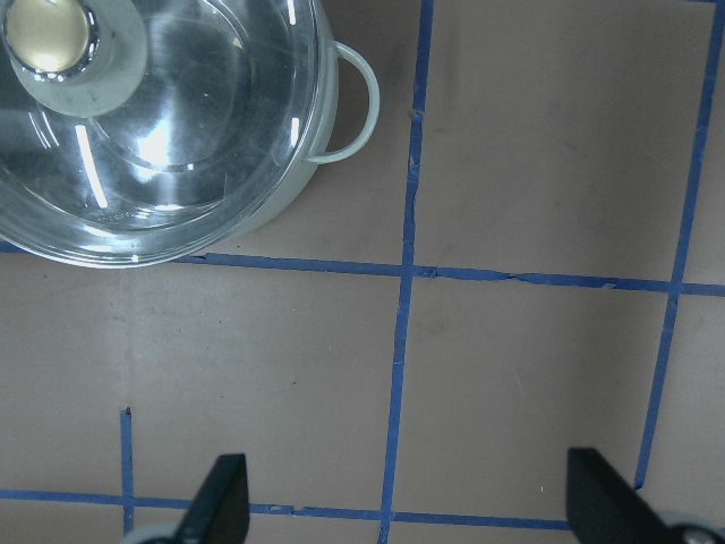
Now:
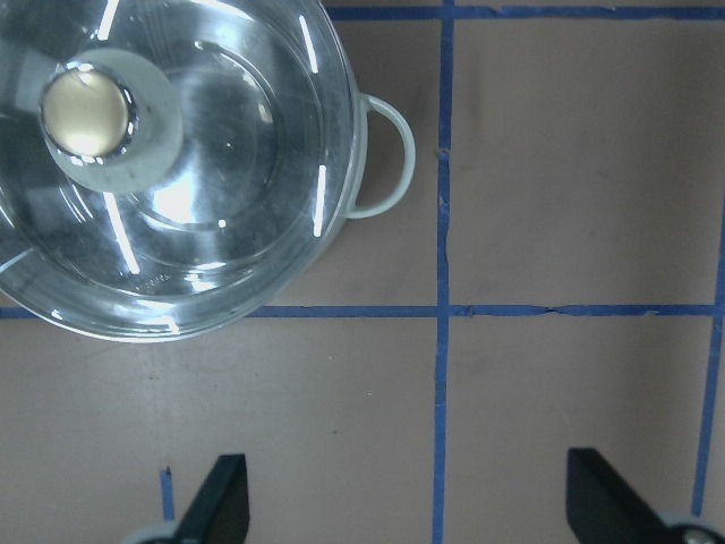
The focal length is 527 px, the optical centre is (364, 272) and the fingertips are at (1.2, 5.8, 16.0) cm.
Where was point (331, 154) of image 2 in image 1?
[296, 97]
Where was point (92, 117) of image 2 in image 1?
[54, 34]
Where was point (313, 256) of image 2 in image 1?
[272, 196]
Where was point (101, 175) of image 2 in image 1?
[63, 94]
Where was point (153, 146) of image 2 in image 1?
[116, 71]
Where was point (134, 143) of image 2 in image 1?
[95, 63]
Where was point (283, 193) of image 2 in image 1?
[252, 138]
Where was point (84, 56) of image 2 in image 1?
out of view
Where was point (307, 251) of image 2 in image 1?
[266, 189]
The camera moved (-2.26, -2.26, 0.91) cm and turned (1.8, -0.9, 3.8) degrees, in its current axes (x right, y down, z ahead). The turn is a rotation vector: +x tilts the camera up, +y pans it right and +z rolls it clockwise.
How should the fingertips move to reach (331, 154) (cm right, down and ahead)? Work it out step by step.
In image 1: (296, 97)
Lens distortion: small
Corrected for the turn = (296, 97) rotated by (-1.8, 0.9, -3.8) degrees = (294, 120)
Parallax in x = 294 - 331 = -37 px
Pixels from centre = 294 - 364 = -70 px
Depth = (focal length × move right - pixels from centre × move ahead) / parallax = (527 × (-2.26) - (-70) × 0.91) / (-37) = (-1191.02 - (-63.7)) / (-37) = -1127.32 / (-37) = 30.5 cm
Right of the camera = (x - centre x) × depth / focal length = (331 - 364) × 30.5 / 527 = -1.9 cm
Down from the camera = (y - centre y) × depth / focal length = (154 - 272) × 30.5 / 527 = -6.8 cm
From the fingertips = (right, down, depth) - fingertips = (-1.9, -6.8, 30.5) - (1.2, 5.8, 16.0) = (-3.1, -12.6, 14.5) cm
Between the fingers? no
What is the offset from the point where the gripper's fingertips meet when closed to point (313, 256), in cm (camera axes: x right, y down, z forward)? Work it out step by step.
In image 1: (272, 196)
Lens distortion: small
Corrected for the turn = (272, 196) rotated by (-1.8, 0.9, -3.8) degrees = (277, 219)
Parallax in y = 219 - 256 = -37 px
Pixels from centre = 219 - 272 = -53 px
Depth = (focal length × move down - pixels from centre × move ahead) / parallax = (527 × (-2.26) - (-53) × 0.91) / (-37) = (-1191.02 - (-48.23)) / (-37) = -1142.79 / (-37) = 30.9 cm
Right of the camera = (x - centre x) × depth / focal length = (313 - 364) × 30.9 / 527 = -3.0 cm
Down from the camera = (y - centre y) × depth / focal length = (256 - 272) × 30.9 / 527 = -0.9 cm
From the fingertips = (right, down, depth) - fingertips = (-3.0, -0.9, 30.9) - (1.2, 5.8, 16.0) = (-4.2, -6.7, 14.9) cm
Between the fingers? no
